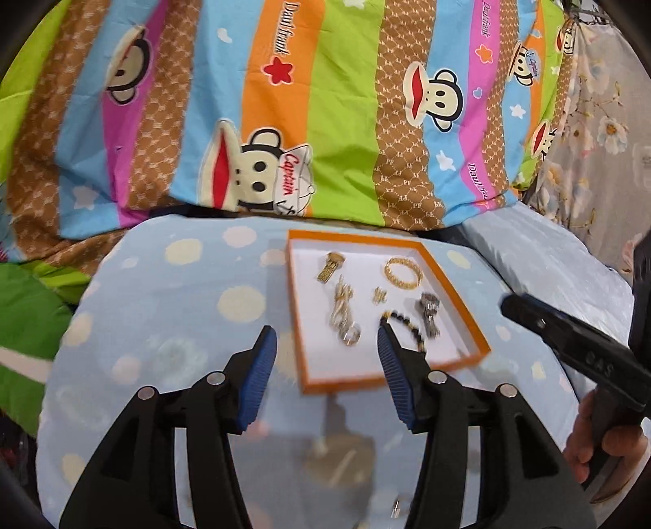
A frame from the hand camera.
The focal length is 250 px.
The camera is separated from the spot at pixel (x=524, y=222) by 24.2 in.
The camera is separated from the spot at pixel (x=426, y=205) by 18.5 in.
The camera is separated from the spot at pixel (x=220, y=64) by 12.1 in.
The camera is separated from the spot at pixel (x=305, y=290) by 11.1 in.
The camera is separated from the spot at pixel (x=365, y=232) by 16.6 in.
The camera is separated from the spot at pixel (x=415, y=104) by 18.9 in.
